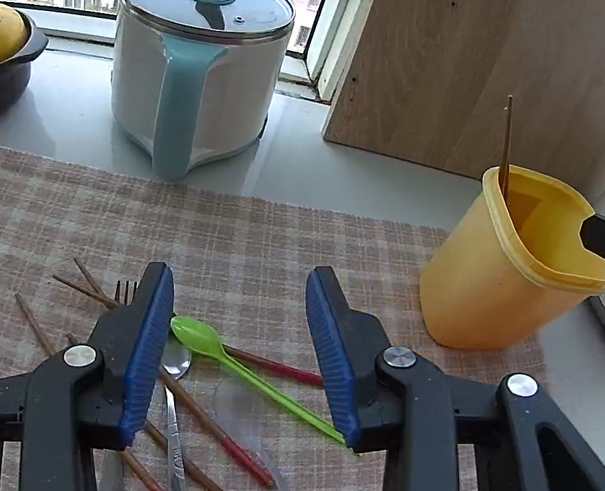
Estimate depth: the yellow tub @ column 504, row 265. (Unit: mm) 282 mm.
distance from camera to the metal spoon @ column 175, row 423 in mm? 262 mm from the camera.
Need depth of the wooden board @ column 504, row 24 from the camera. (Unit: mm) I'd estimate 402 mm.
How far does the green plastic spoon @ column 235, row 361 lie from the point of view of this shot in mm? About 295 mm.
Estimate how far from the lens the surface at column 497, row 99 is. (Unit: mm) That's 472 mm.
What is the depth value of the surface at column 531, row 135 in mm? The camera is 515 mm from the surface at column 531, row 135.
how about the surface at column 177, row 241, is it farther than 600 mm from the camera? no
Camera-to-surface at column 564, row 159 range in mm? Somewhere near 550 mm.
